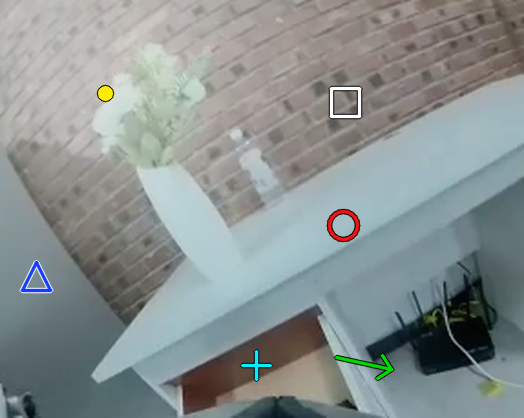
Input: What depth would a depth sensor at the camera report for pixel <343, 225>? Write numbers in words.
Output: thirty-two centimetres
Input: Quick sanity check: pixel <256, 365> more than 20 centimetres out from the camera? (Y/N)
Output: Y
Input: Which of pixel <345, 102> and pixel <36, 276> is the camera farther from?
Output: pixel <345, 102>
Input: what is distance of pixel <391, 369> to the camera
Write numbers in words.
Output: eighty-three centimetres
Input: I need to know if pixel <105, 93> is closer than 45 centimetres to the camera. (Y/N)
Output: N
